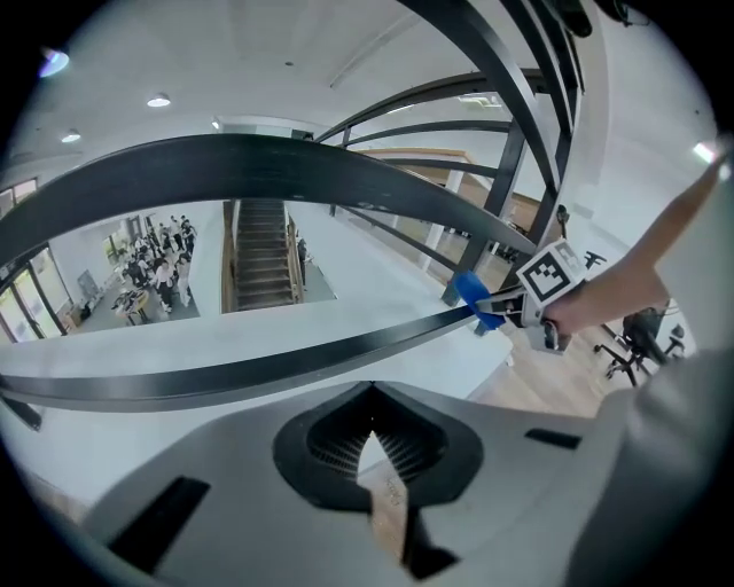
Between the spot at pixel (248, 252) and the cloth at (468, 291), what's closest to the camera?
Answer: the cloth at (468, 291)
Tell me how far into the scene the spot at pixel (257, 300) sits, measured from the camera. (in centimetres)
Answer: ~326.4 cm
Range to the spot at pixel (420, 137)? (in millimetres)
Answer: ~4385 mm
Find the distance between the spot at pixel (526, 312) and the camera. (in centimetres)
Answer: ~21.3 cm
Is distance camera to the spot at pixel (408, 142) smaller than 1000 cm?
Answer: yep
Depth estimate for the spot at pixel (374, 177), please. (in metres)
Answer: ~0.150 m
